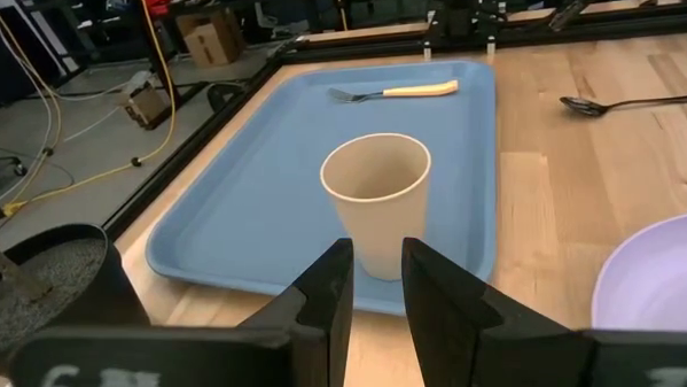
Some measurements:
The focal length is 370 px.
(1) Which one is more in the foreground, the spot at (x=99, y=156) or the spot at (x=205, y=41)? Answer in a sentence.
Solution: The nearer one is the spot at (x=99, y=156).
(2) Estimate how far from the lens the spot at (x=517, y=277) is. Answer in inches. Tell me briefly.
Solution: 12.2 inches from the camera.
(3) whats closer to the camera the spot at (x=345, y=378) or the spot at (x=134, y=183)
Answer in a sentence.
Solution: The spot at (x=345, y=378) is nearer the lens.
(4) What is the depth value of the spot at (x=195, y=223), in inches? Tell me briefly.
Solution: Roughly 17.9 inches from the viewpoint.
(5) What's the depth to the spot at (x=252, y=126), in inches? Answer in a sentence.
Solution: I'd estimate 23.4 inches.
